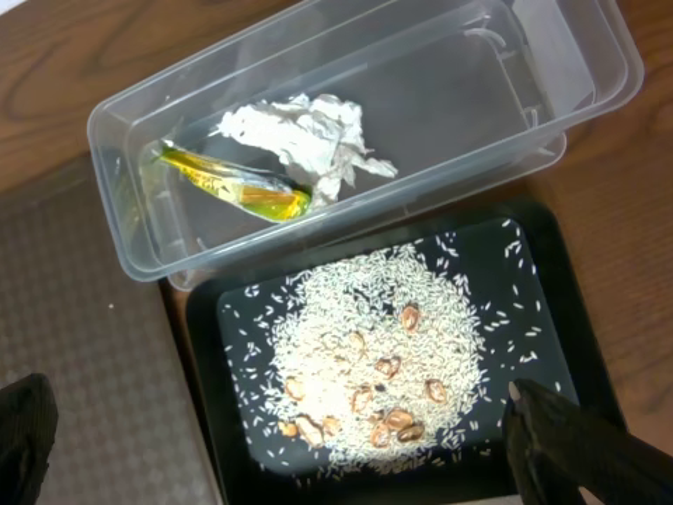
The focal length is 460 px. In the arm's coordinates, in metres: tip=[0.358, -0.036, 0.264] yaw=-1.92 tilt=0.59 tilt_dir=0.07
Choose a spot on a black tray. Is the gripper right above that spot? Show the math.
Black tray: pixel (260, 481)
Spot straight below the gripper: (365, 330)
Gap right in the image ≈ -0.087 m
Gap up in the image ≈ -0.124 m
Image right, in the arm's axes = (cos(yaw), sin(yaw)) = (cos(-1.92), sin(-1.92)) = (-0.342, -0.940)
Image up, in the arm's axes = (-sin(yaw), cos(yaw)) = (0.940, -0.342)
Move = gap right × image right + gap up × image up = -0.087 × (-0.342, -0.940) + (-0.124) × (0.940, -0.342) = (-0.087, 0.124) m
Goal = tip + move = (0.358, -0.036) + (-0.087, 0.124) = (0.271, 0.088) m
Length of the move = √((-0.087)² + 0.124²) = 0.151 m
Lined up (within 0.02 m)? 0.151 ≥ 0.02, so no
